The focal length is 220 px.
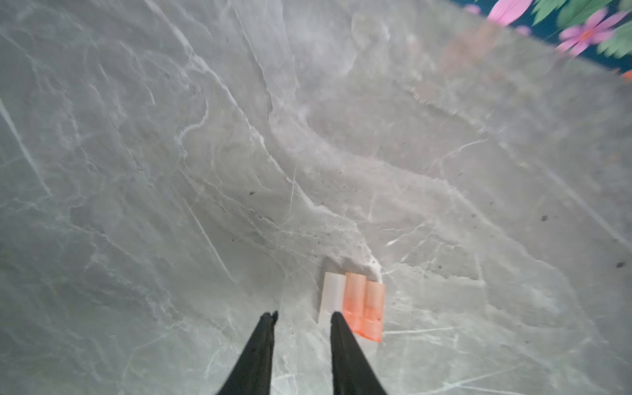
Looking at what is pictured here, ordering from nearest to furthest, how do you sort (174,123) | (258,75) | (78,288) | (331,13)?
1. (78,288)
2. (174,123)
3. (258,75)
4. (331,13)

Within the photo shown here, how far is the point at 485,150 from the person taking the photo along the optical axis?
22.8 centimetres

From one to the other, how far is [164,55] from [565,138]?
42.8cm

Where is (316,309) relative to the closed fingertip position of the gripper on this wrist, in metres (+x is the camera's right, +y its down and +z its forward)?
(0.010, 0.022, 0.065)

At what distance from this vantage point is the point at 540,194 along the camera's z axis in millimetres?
229

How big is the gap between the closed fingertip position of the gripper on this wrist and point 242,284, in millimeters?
72

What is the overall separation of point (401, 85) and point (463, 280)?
0.597ft

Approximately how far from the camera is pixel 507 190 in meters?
0.221

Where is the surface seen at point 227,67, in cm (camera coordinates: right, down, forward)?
(-6.5, -10.6, 18.9)

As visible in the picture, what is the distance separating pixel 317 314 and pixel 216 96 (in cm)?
17.7

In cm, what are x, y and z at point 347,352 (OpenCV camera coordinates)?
(1.5, 4.7, 7.2)

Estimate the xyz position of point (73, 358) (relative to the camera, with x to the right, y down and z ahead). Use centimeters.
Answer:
(-13.2, 8.5, 12.6)

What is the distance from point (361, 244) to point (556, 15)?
1.359 ft

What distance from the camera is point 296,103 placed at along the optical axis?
0.195 metres

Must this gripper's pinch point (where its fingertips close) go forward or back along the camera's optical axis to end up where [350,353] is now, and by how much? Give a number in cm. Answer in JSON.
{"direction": "back", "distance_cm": 2.2}

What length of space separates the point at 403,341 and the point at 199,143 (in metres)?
0.209

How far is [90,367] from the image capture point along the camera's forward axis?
0.416ft

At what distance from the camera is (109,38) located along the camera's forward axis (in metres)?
0.175

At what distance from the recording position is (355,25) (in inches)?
9.14

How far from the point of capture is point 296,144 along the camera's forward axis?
18.5 centimetres

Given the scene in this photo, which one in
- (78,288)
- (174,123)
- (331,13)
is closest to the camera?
(78,288)

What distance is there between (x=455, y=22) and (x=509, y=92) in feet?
0.332

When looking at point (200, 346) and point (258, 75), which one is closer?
point (200, 346)

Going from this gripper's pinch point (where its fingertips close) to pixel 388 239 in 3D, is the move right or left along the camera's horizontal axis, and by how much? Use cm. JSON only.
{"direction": "right", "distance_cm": 7.2}

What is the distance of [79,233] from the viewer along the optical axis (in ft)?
0.461

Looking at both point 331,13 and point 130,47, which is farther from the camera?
point 331,13

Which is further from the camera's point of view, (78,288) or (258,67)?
(258,67)
